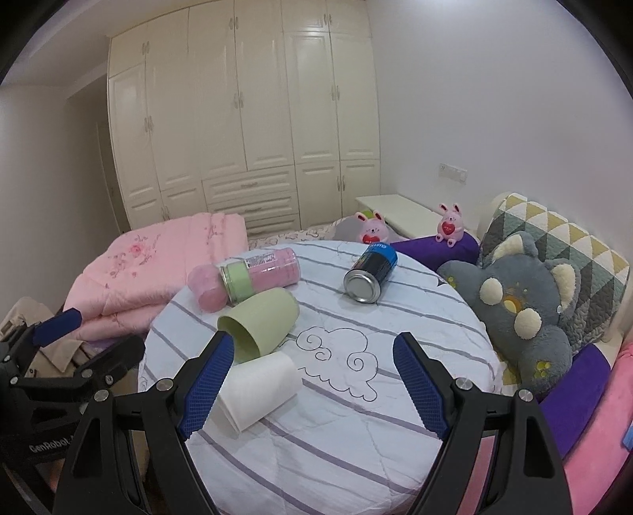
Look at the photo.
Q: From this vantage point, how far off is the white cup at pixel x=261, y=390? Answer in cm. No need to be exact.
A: 21 centimeters
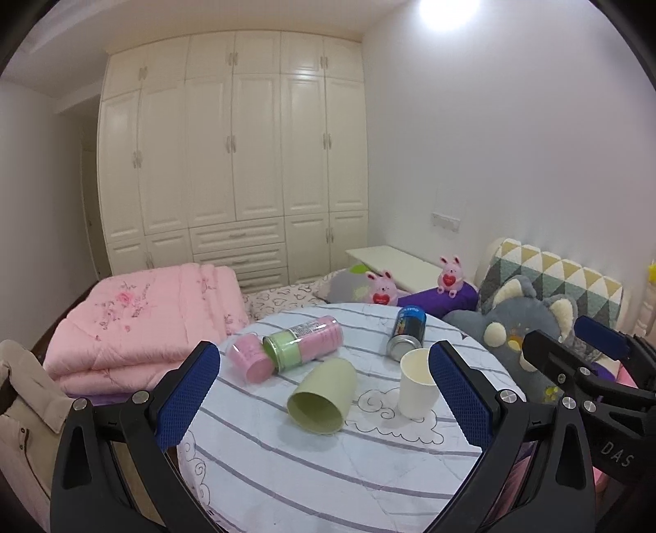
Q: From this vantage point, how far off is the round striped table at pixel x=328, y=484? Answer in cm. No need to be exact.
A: 21 centimeters
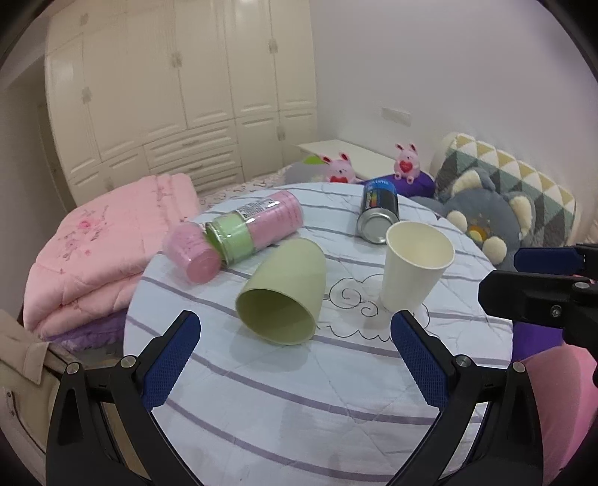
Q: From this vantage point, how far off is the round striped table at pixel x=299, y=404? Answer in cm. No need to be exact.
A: 17 centimeters
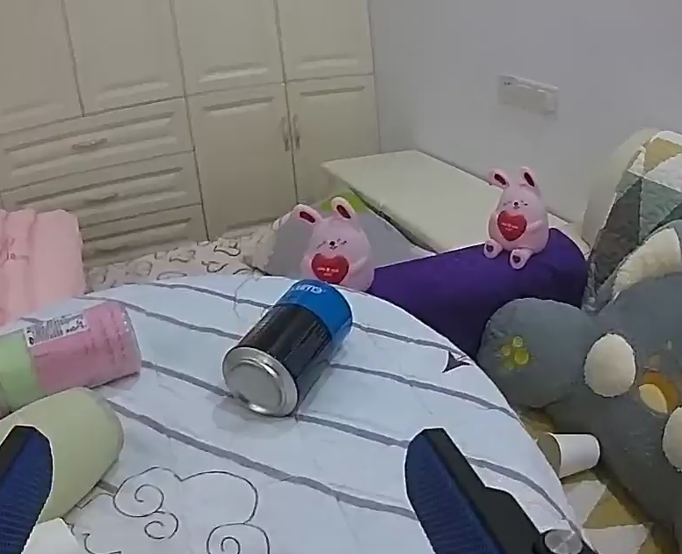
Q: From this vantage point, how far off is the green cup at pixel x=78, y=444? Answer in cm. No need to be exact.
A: 31 centimeters
